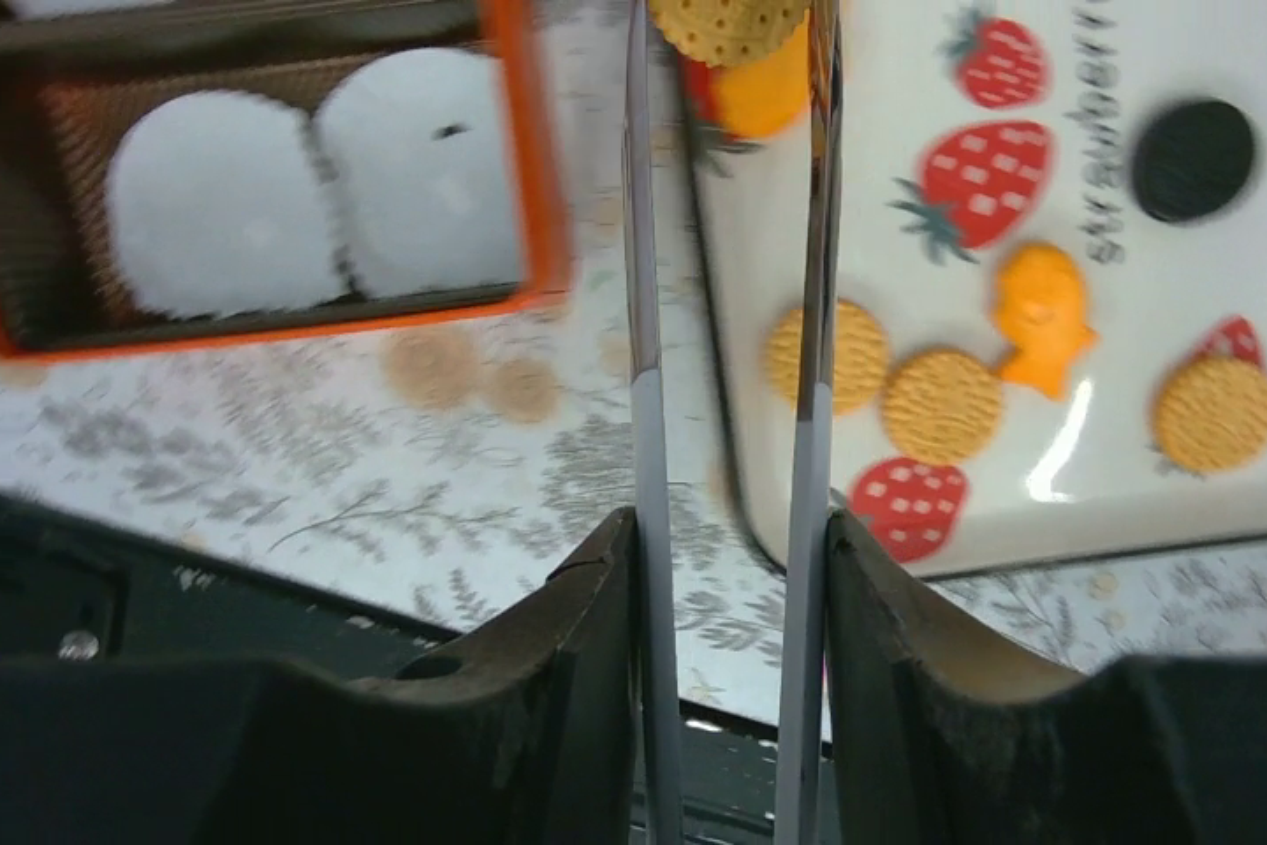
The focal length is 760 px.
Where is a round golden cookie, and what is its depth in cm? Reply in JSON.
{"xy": [944, 395], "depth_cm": 30.6}
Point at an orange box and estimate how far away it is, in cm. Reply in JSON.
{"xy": [176, 48], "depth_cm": 26.9}
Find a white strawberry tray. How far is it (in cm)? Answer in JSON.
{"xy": [1067, 492], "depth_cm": 32.7}
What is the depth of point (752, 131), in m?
0.285
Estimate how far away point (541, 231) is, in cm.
26.2
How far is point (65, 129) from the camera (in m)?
0.291
